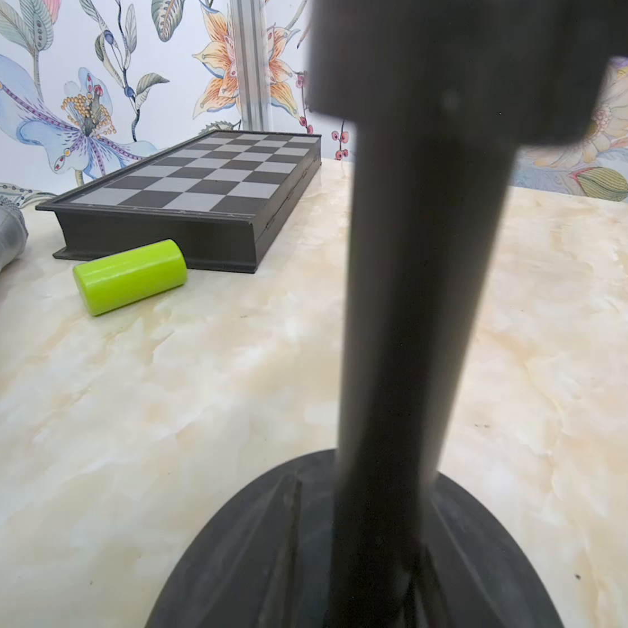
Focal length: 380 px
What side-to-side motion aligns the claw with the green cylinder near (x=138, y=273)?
left 12.9 centimetres

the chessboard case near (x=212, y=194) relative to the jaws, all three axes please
left 11.3 centimetres / up 0.9 centimetres / forward 24.2 centimetres

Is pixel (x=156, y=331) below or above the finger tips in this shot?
above

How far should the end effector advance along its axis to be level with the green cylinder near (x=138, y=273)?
about 14.4 centimetres

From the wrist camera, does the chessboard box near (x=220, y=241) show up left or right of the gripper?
left

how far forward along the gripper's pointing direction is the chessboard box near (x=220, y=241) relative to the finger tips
about 19.2 centimetres

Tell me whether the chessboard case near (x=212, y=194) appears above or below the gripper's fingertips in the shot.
above

